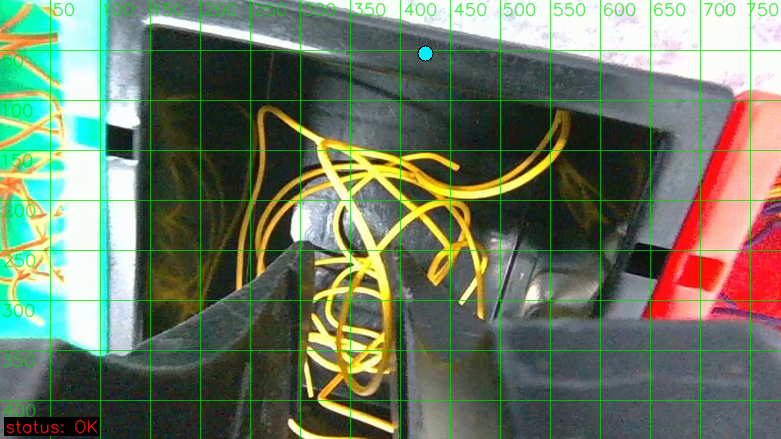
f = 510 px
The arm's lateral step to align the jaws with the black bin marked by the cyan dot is 1.6cm right.
